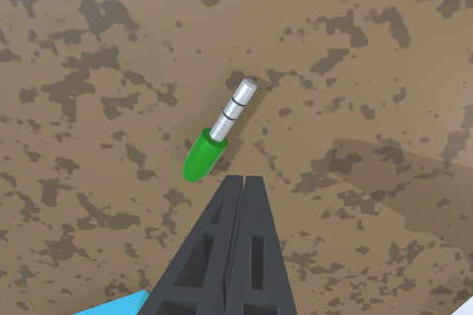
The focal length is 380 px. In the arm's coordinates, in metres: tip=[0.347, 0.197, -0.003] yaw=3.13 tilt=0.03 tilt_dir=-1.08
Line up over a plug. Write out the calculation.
Plug: at (216, 136)
Spot straight below the gripper: (257, 123)
Error right in the picture ≈ -0.016 m
Error up in the picture ≈ -0.001 m
Picture right, in the arm's axes = (cos(yaw), sin(yaw)) = (cos(3.13), sin(3.13)) = (-1.000, 0.012)
Picture up, in the arm's axes = (-sin(yaw), cos(yaw)) = (-0.012, -1.000)
Move = error right · picture right + error up · picture up = -0.016 · (-1.000, 0.012) + (-0.001) · (-0.012, -1.000) = (0.016, 0.001) m
New position = tip + move = (0.347, 0.197) + (0.016, 0.001) = (0.363, 0.198) m
Length of the move = √(0.016² + 0.001²) = 0.016 m
Lined up to begin with (within 0.02 m)? 0.016 < 0.02, so yes
